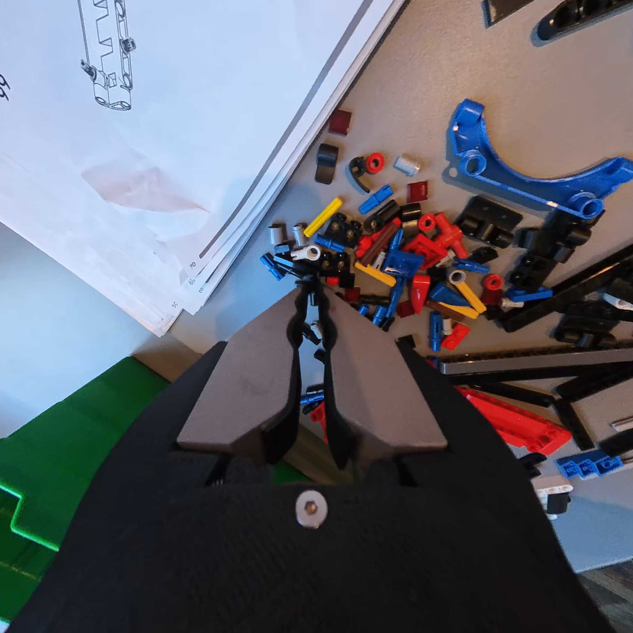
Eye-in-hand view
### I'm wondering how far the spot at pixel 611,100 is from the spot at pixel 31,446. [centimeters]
Straight line: 28 centimeters.

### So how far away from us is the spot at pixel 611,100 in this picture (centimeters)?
It's 10 centimeters away.

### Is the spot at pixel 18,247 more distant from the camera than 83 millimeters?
yes

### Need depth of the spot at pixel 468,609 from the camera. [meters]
Close to 0.04 meters.

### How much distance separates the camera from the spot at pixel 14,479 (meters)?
0.12 meters or so.

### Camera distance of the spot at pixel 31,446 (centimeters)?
I'd estimate 13 centimeters.

